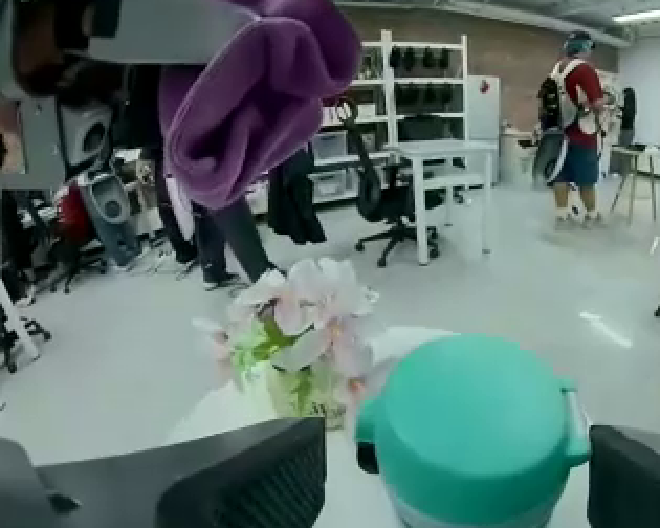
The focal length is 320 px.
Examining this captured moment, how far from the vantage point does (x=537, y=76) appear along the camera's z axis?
3851 millimetres

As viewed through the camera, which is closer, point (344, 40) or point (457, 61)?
point (344, 40)

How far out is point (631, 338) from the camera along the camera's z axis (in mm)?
1001

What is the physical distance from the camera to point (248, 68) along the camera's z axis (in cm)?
11.7

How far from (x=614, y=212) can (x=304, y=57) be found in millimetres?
3712

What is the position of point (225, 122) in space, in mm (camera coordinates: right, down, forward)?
(-44, -55, 128)

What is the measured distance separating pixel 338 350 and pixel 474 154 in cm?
202.8

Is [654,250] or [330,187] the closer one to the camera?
[654,250]

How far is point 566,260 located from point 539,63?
4049 mm

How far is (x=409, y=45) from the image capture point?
3330mm

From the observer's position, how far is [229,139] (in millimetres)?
132

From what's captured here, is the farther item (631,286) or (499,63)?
(499,63)

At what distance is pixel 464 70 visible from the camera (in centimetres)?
344.7

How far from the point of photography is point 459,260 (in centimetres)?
213.6

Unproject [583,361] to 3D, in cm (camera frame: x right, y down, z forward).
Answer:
(103.1, 42.9, 101.2)

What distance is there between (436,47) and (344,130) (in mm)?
1539

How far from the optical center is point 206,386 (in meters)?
1.58
